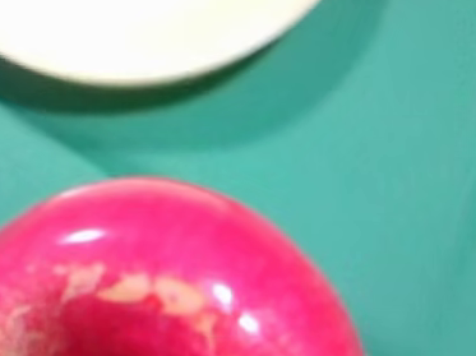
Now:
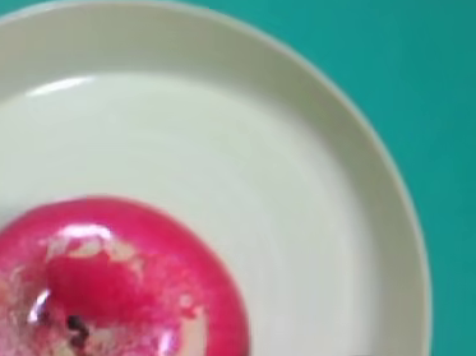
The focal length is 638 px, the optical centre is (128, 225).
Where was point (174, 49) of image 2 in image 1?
out of view
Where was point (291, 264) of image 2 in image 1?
out of view
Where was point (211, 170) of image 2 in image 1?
out of view
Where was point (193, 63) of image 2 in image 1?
out of view
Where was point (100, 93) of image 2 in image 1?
out of view
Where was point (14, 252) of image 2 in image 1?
moved
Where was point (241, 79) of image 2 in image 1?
out of view
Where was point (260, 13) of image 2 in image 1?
out of view
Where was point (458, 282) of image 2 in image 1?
out of view
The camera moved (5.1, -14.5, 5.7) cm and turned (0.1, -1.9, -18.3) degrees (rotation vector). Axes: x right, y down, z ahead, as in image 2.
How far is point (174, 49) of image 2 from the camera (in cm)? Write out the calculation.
Same point in image 1: out of view, so can't triangulate
Depth ≈ 21.3 cm
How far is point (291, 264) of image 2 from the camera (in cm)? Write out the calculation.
Same point in image 1: out of view, so can't triangulate
Depth ≈ 20.3 cm
